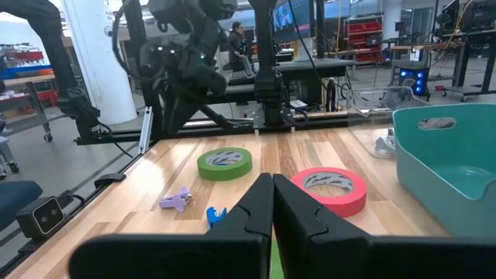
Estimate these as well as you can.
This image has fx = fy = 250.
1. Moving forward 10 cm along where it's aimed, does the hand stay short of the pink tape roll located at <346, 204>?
yes
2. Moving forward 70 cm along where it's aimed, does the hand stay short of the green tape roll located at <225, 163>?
no
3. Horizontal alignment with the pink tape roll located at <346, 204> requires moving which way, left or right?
right
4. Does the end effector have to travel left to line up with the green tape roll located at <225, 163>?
yes
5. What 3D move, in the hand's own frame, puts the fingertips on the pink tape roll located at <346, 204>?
right 13.0 cm, down 15.8 cm and forward 20.9 cm
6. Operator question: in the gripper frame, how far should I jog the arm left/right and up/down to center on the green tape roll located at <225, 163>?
left 6.1 cm and down 17.5 cm
